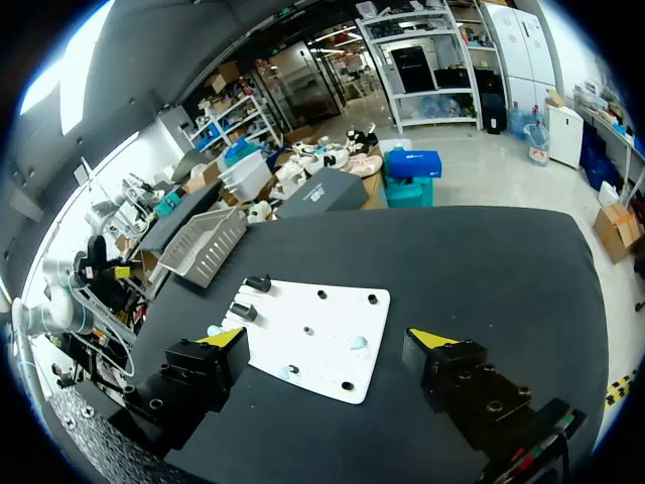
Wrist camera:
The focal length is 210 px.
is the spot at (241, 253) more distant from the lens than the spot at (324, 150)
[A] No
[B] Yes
A
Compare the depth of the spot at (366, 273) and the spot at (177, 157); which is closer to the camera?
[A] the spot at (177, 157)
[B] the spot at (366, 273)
B
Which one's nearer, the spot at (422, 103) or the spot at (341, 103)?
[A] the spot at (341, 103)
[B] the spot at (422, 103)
B
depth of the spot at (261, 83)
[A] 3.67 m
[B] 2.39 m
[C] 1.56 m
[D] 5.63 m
B
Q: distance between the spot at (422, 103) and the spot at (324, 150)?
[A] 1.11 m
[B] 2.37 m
B
